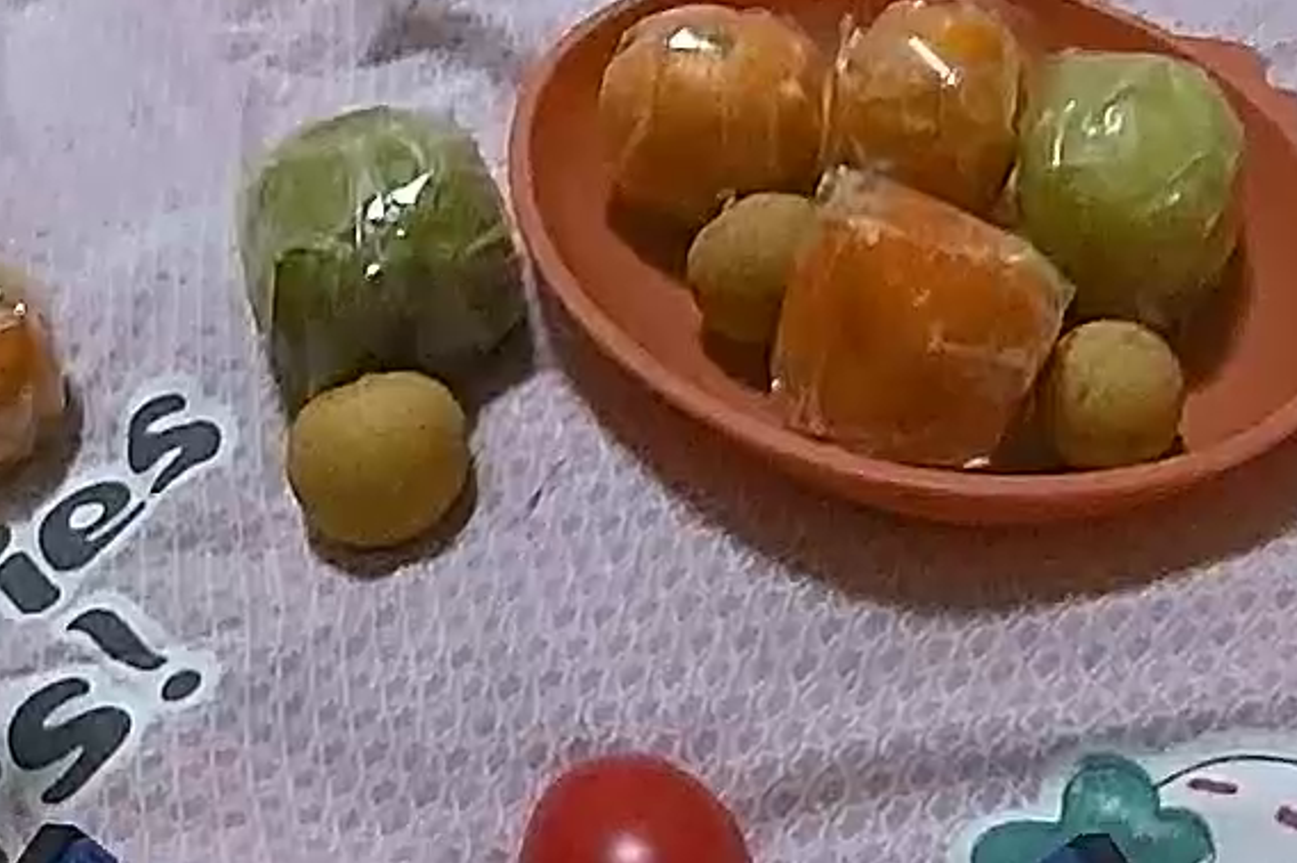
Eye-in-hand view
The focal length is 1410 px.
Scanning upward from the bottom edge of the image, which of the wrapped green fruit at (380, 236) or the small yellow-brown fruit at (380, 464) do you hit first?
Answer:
the small yellow-brown fruit
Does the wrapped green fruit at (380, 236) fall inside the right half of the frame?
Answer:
no
